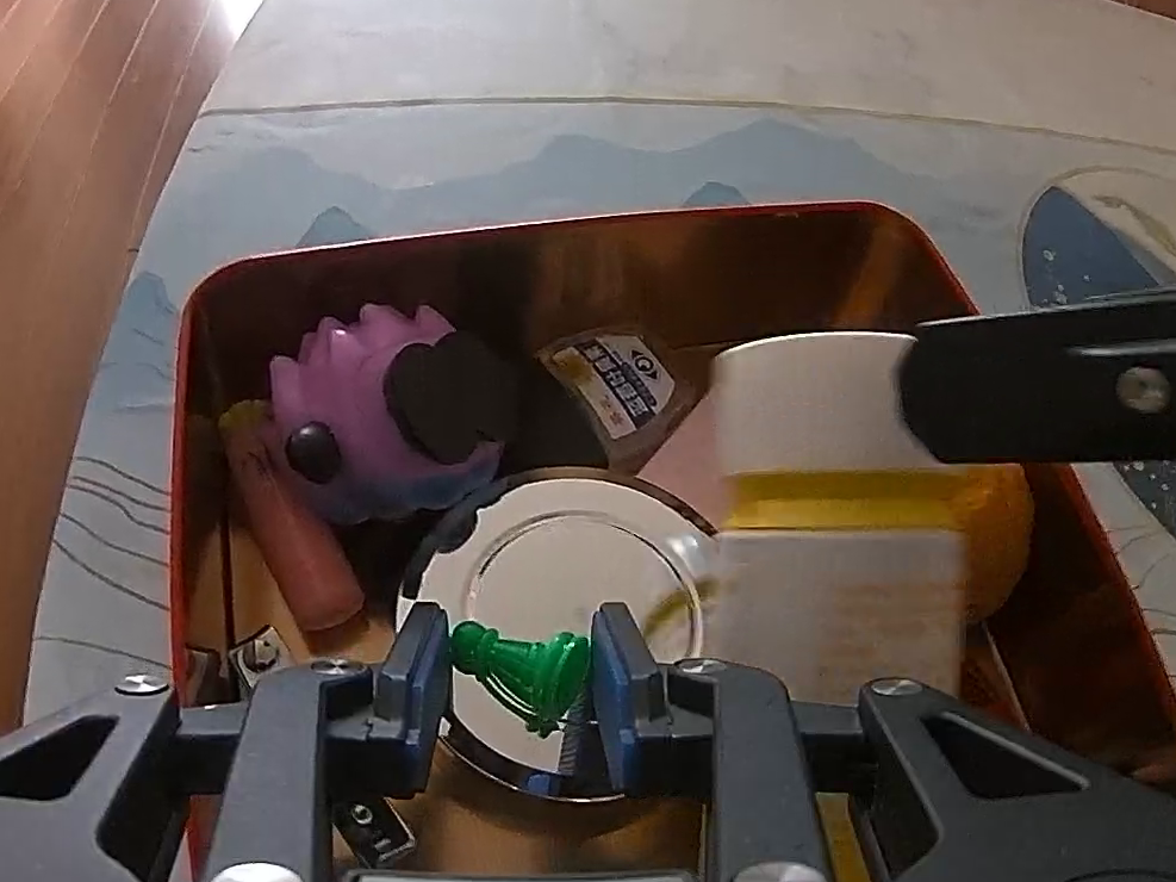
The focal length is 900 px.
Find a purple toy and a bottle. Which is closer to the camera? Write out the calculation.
Purple toy: pixel (393, 410), depth: about 17.5 cm
Bottle: pixel (842, 551), depth: about 13.8 cm
Comparison: 13.8 < 17.5
Closer to the camera: bottle
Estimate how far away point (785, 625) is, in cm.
14.0
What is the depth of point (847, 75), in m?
0.364
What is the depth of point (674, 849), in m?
0.173
